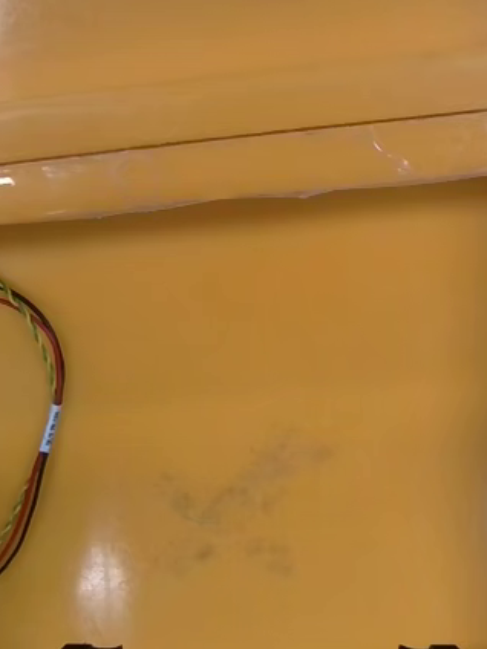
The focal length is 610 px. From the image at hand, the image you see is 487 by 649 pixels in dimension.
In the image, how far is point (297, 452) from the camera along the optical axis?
25.5 cm

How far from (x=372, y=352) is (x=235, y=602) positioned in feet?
0.451

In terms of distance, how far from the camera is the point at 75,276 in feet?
0.786

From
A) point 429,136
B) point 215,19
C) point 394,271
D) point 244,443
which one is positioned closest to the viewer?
point 429,136

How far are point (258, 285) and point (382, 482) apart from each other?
102 mm

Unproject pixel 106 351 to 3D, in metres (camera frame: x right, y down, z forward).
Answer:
(-0.055, 0.011, 0.247)

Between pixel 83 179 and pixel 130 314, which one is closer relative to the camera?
pixel 83 179

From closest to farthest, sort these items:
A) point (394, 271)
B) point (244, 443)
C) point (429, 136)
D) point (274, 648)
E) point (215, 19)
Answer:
point (429, 136), point (215, 19), point (394, 271), point (244, 443), point (274, 648)

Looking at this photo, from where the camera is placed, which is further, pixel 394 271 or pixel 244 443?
pixel 244 443

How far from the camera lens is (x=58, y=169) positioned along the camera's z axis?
0.166 m

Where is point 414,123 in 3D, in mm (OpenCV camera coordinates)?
(44, -51, 157)

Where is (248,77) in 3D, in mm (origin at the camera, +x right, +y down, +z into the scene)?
(2, -63, 159)

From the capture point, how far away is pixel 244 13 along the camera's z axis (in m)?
0.211

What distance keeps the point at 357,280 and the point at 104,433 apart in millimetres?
123

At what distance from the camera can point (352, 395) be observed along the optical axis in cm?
24.7

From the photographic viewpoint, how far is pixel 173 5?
212mm

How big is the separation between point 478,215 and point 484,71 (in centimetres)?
8.0

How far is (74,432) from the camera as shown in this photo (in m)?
0.258

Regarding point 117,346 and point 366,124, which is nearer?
point 366,124

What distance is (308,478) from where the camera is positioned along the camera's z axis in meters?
0.258

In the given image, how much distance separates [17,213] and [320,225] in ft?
0.358

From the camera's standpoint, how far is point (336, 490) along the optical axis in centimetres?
25.9

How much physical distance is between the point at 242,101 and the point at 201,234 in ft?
0.260
